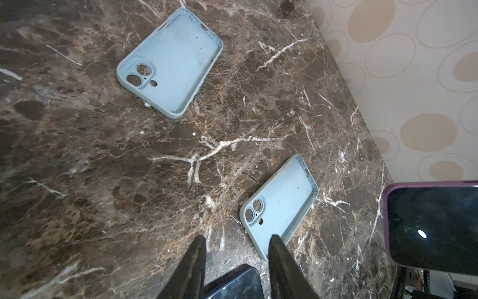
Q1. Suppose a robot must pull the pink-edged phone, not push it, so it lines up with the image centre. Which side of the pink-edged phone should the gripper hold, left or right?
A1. left

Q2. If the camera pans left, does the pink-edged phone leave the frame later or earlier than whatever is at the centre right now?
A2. earlier

